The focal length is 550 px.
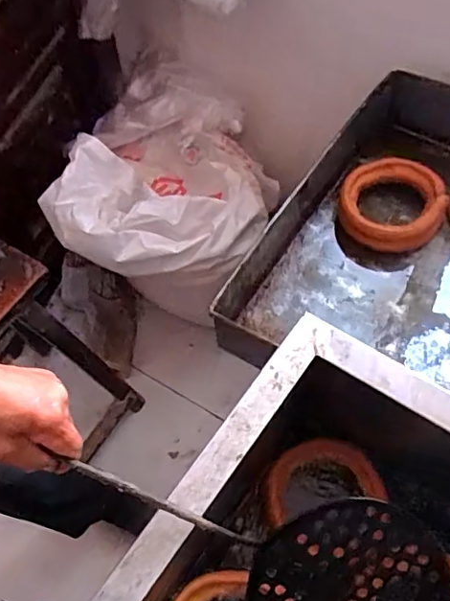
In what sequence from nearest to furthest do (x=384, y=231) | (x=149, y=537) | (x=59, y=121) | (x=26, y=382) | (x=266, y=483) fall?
(x=26, y=382), (x=149, y=537), (x=266, y=483), (x=384, y=231), (x=59, y=121)

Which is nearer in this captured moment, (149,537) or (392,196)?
(149,537)

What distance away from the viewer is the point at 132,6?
1461mm

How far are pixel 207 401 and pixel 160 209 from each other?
0.52 meters

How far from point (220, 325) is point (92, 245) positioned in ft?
1.55

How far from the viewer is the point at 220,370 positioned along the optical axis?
1.46 metres

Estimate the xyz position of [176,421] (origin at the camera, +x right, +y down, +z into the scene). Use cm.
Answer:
(-12.5, 32.2, 140.6)

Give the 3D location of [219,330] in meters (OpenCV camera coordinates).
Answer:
(-0.007, 0.049, 0.804)

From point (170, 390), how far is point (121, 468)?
0.807ft

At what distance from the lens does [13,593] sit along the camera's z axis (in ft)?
3.71

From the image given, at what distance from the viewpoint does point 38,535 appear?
1.24 meters

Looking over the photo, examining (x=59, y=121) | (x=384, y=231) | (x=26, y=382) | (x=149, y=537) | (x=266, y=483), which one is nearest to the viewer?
(x=26, y=382)

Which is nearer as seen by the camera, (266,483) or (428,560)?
(428,560)

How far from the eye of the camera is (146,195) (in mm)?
1231

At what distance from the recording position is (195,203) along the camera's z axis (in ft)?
4.04

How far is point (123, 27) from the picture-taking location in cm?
147.9

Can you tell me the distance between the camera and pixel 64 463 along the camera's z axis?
1.577 ft

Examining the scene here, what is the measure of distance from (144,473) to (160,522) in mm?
846

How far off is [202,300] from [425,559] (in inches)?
35.27

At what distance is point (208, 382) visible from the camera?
1458mm

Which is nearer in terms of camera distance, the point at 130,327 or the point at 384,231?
the point at 384,231

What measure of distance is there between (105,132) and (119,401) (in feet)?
2.12

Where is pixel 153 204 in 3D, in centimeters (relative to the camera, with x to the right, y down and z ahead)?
(-14.7, -18.6, 119.8)
